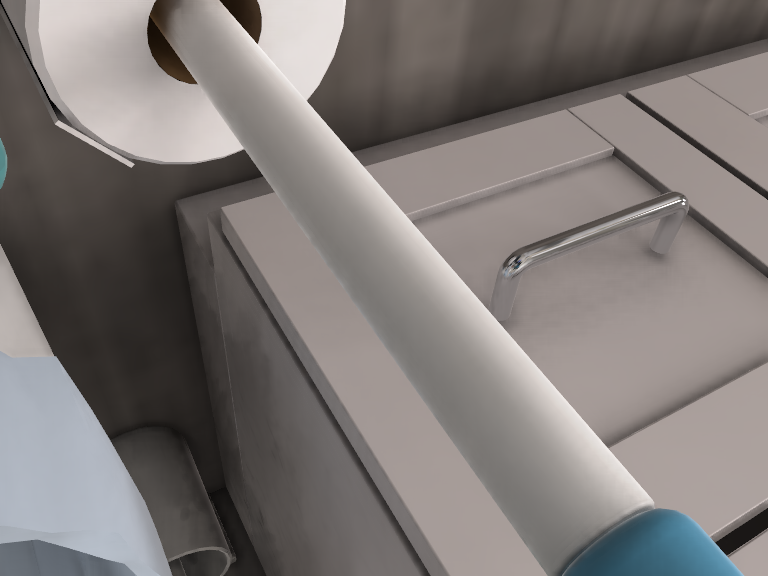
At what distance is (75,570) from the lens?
1.368 ft

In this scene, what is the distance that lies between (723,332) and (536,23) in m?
0.313

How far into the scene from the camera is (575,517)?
0.376ft

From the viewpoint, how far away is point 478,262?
1.263ft

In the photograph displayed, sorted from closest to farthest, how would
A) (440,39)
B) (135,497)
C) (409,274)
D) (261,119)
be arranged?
(409,274) → (261,119) → (135,497) → (440,39)

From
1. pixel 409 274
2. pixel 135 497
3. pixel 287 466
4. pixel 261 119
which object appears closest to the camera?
pixel 409 274

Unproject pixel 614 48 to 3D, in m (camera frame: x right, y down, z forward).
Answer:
(0.204, -0.212, 0.633)

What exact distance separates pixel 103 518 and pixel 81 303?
1.028 feet

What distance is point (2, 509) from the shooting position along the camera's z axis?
0.687ft

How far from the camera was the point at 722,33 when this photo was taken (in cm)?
70.1

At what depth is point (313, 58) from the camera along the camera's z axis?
0.883 ft

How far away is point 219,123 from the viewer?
266 mm

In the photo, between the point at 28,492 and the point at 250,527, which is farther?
the point at 250,527

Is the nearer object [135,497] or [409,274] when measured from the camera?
[409,274]

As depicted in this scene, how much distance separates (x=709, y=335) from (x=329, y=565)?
253mm

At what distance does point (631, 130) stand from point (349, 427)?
0.967 feet

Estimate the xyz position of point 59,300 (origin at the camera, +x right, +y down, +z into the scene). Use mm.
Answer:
(-231, 9, 510)

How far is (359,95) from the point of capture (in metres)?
0.524

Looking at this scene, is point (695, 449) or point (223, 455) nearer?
point (695, 449)

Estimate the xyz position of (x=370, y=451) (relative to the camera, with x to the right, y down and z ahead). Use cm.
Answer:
(-0.6, 6.7, 29.5)

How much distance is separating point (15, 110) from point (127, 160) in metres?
0.196

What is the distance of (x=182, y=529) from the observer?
0.587 meters

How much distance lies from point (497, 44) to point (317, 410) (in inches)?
13.89
